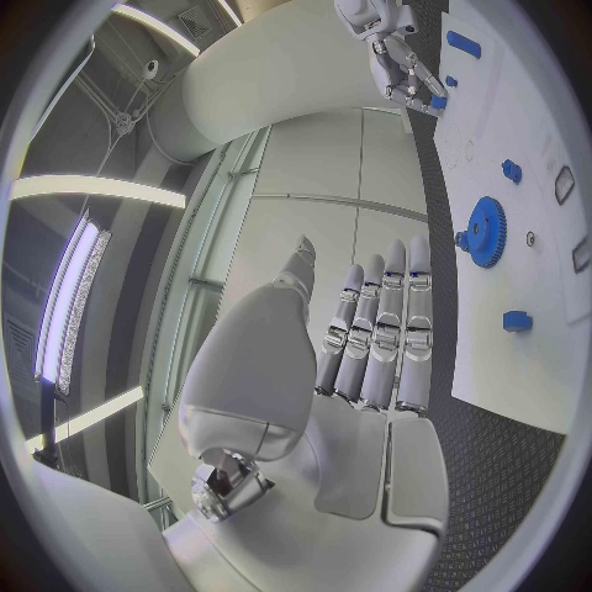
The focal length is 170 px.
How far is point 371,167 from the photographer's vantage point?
3.153ft

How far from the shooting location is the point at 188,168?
1.588 m

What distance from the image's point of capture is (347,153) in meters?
1.022

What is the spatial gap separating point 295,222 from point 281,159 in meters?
0.526

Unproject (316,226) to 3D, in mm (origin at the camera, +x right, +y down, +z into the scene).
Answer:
(112, -376, 1017)

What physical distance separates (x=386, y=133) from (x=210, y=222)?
2.067 metres

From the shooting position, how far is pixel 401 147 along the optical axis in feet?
3.002

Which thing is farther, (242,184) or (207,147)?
(242,184)

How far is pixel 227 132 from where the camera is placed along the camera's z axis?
1.220 metres

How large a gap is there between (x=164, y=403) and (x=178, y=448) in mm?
1349

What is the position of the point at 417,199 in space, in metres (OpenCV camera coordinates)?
(0.785, -0.534, 0.859)

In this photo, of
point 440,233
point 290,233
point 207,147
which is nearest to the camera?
point 440,233

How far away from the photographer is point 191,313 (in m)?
1.734

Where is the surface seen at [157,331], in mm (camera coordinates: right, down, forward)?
(-1588, 281, 1461)

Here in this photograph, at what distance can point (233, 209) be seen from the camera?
1.805 metres

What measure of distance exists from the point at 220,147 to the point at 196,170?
0.395 meters

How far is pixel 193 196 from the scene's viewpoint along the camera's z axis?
1.497 metres

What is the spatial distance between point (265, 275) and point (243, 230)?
14.56 inches

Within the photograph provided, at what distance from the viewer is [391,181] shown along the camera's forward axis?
0.915m

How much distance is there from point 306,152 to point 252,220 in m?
0.613

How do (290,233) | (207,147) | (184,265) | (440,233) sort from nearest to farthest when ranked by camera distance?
(440,233) < (290,233) < (207,147) < (184,265)

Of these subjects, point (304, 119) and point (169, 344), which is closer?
point (304, 119)

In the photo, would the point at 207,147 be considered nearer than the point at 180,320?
Yes
